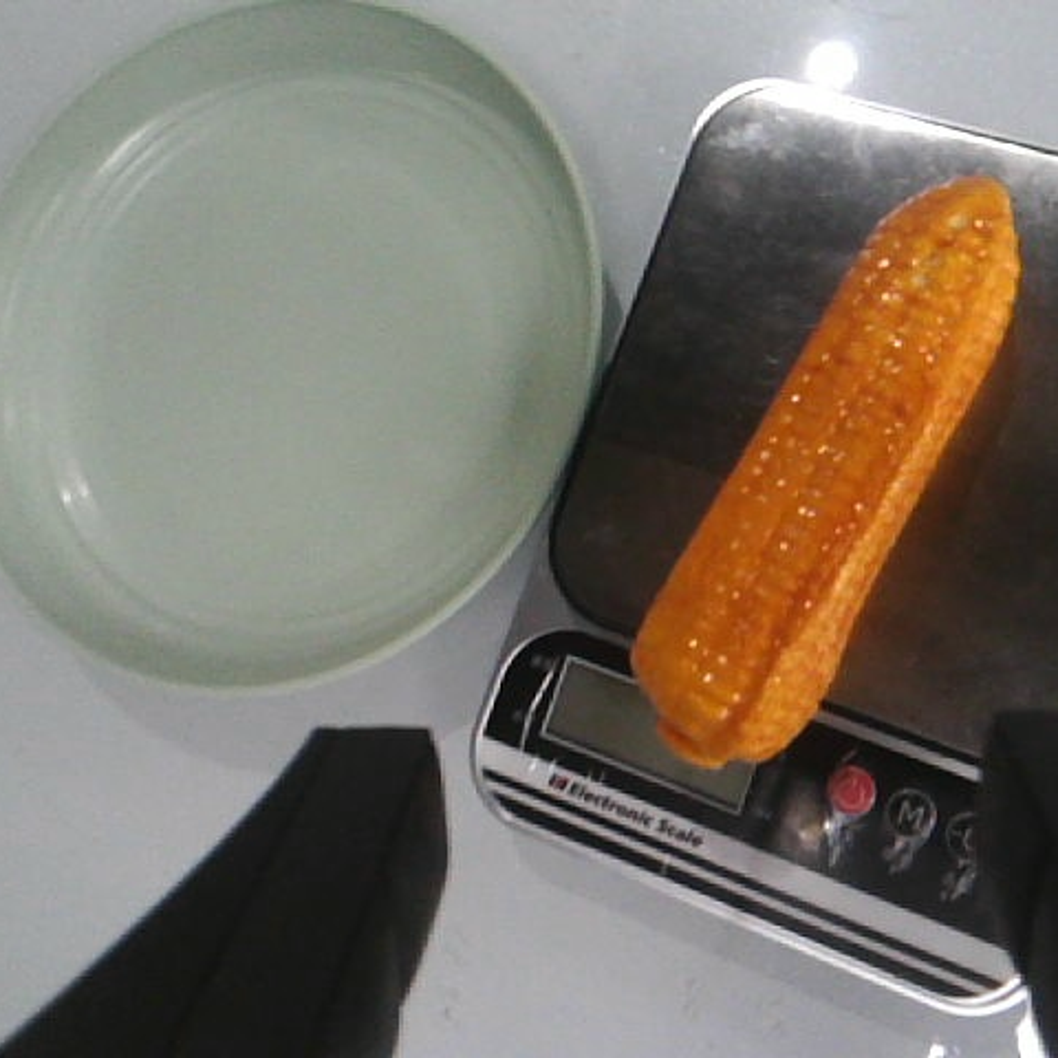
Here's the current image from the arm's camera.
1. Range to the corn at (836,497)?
It's 21.8 centimetres away.
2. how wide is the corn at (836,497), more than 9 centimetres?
nope
